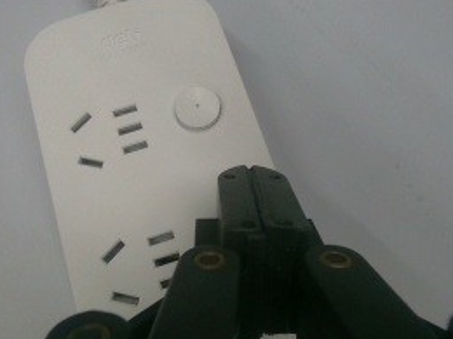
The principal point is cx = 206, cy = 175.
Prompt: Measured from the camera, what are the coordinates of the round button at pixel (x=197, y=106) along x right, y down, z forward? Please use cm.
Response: (-0.3, -2.1, 11.7)

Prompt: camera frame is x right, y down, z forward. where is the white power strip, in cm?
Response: (-1.8, -1.6, 11.7)

